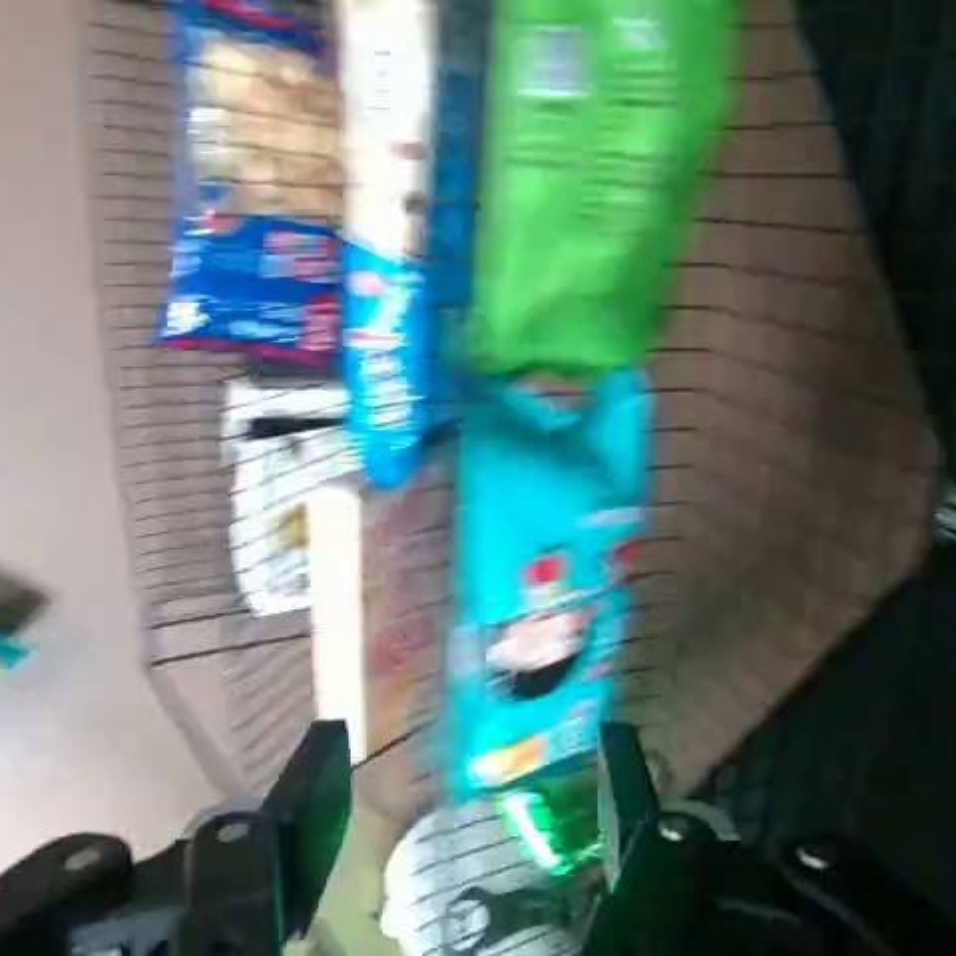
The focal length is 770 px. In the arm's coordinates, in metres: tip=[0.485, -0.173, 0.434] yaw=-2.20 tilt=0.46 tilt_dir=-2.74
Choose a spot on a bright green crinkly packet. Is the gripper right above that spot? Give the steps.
Bright green crinkly packet: at (608, 94)
Where the gripper would land: (268, 375)
Gap right in the picture ~ 0.048 m
Gap up in the picture ~ 0.126 m
Picture right, in the arm's axes = (cos(yaw), sin(yaw)) = (cos(-2.20), sin(-2.20)) = (-0.589, -0.808)
Picture up, in the arm's axes = (-sin(yaw), cos(yaw)) = (0.808, -0.589)
Move = gap right * picture right + gap up * picture up = 0.048 * (-0.589, -0.808) + 0.126 * (0.808, -0.589) = (0.074, -0.113) m
Goal = tip + move = (0.485, -0.173) + (0.074, -0.113) = (0.559, -0.286) m
Distance to move = sqrt(0.074**2 + (-0.113)**2) = 0.135 m
Lined up (within 0.02 m)? 0.135 >= 0.02, so no
